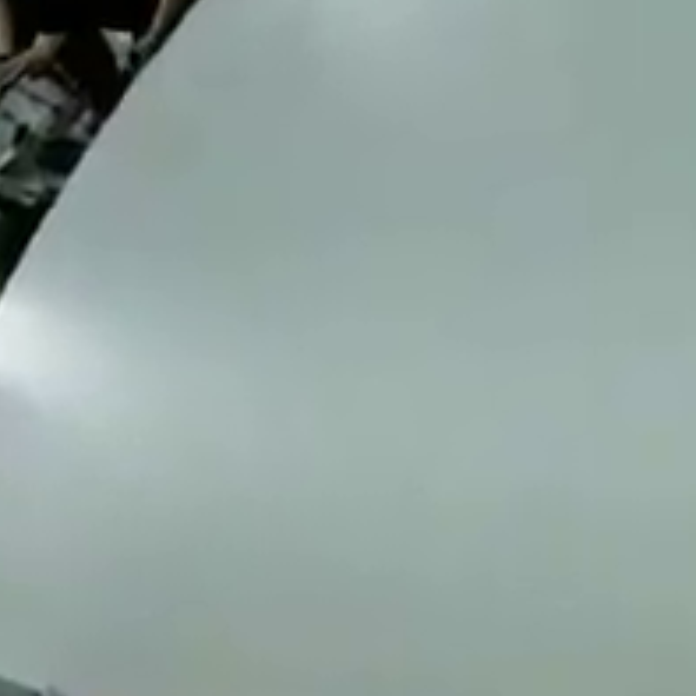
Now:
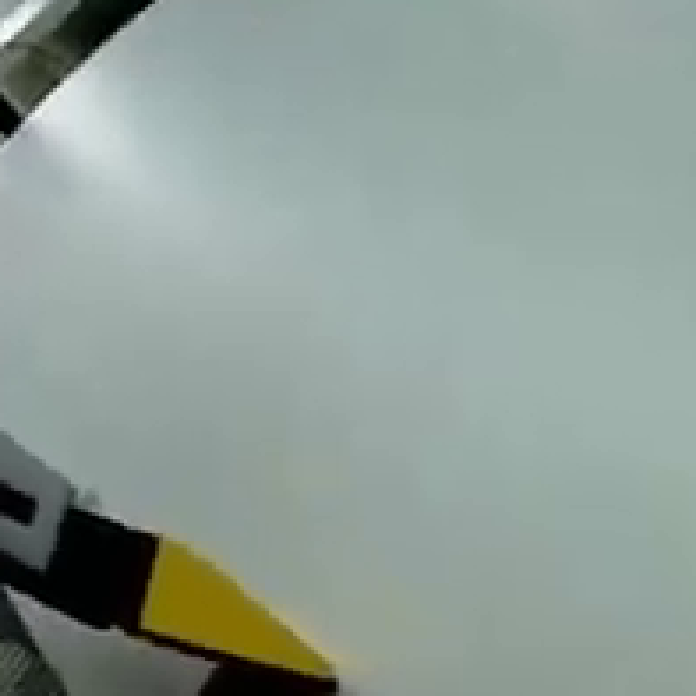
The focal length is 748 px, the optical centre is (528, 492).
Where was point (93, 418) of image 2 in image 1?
[75, 621]
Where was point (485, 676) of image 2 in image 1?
out of view
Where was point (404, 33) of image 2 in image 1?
[236, 182]
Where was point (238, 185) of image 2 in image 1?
[136, 374]
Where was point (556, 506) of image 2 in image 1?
[432, 567]
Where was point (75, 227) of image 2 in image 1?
[23, 457]
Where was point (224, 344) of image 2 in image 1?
[155, 520]
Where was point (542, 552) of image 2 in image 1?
[430, 613]
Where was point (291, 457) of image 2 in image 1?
[225, 600]
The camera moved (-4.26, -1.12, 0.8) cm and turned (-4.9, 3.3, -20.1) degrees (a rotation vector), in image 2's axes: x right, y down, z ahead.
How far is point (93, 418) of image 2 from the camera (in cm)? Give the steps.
Match in image 1: (75, 621)
Lens distortion: too large to triangulate
Depth ≈ 25.5 cm
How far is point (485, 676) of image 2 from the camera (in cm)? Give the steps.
Match in image 1: out of view, so can't triangulate
Depth ≈ 15.9 cm
